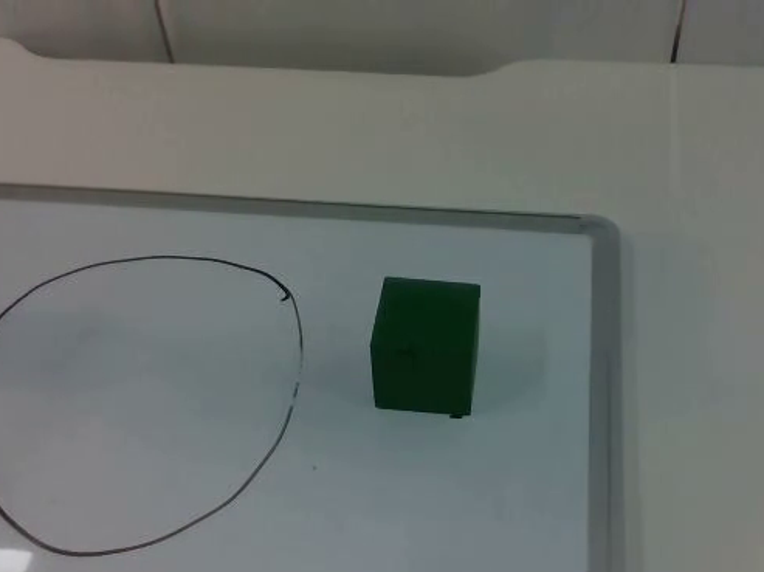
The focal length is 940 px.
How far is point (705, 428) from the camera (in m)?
0.482
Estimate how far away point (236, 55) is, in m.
0.765
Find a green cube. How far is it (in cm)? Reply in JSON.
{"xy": [428, 344], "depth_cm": 44.8}
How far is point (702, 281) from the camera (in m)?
0.556
